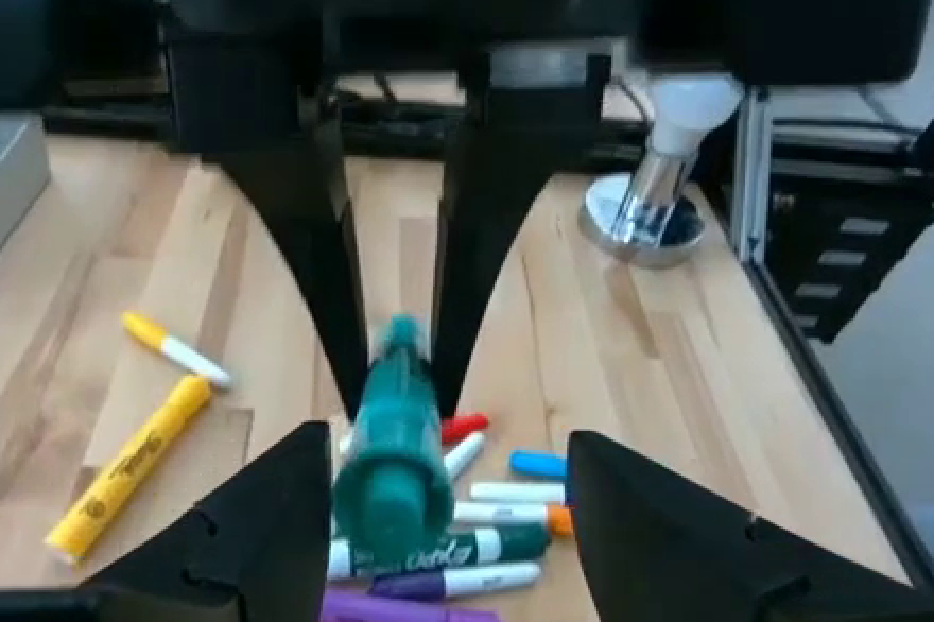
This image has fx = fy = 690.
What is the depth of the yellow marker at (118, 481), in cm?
35.9
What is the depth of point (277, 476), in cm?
8.5
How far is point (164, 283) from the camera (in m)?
0.472
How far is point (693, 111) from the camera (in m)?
0.466
